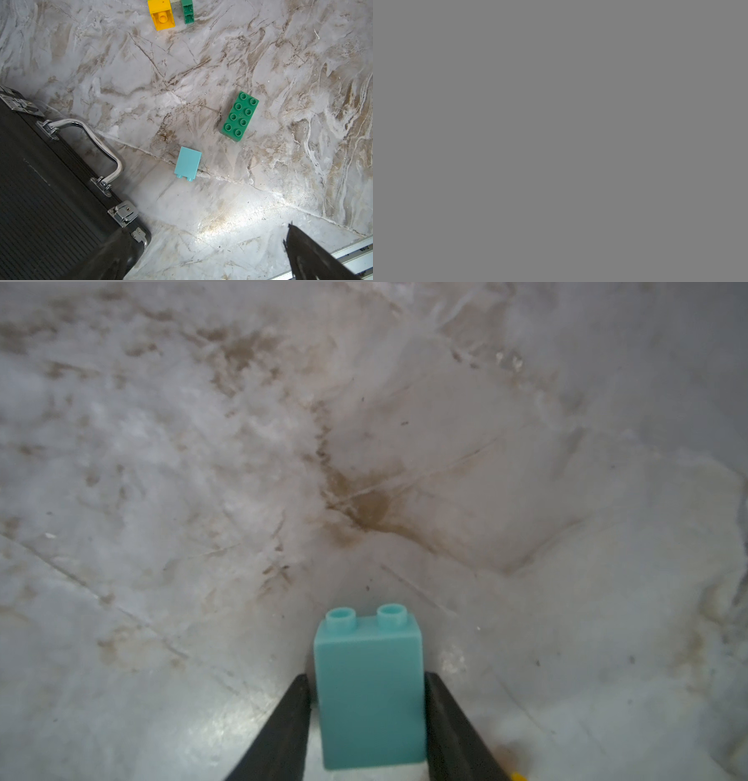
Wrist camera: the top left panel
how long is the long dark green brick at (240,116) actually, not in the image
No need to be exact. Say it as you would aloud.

seven centimetres

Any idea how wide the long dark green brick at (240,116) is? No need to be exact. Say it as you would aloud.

three centimetres

